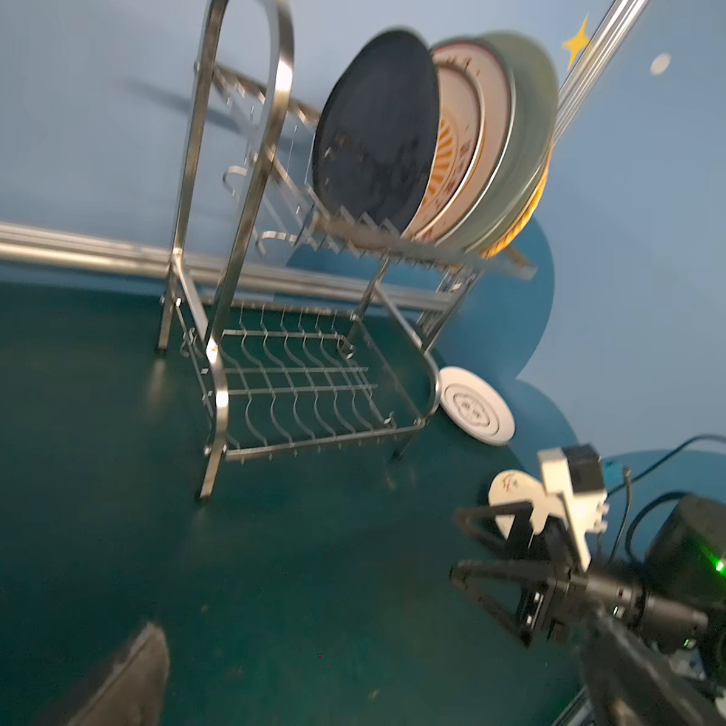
Which way should the whole rack seen at [217, 350] slide to reach the farther side edge of the photo, left or right?
a) right
b) left
a
With pixel x increasing to the right, is the whole rack seen at [217, 350]'s x-coordinate minus the image centre's x negative or positive?
a) positive
b) negative
b
